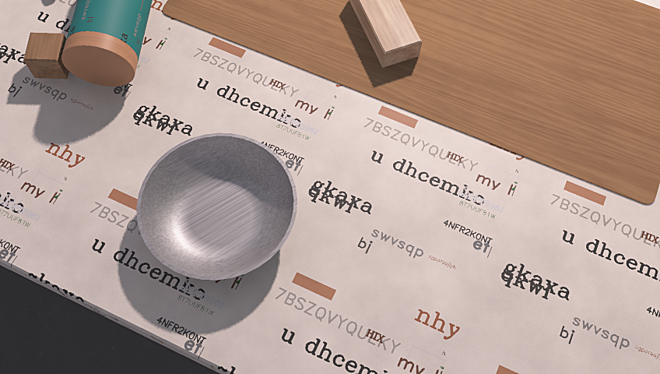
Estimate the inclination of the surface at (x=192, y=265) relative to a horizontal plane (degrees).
45
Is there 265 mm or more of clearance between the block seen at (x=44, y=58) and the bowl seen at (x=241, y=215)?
no
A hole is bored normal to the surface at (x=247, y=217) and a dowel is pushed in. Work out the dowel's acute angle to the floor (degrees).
90
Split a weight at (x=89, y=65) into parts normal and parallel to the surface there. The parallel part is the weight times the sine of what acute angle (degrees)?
90
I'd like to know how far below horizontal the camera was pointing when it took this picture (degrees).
65
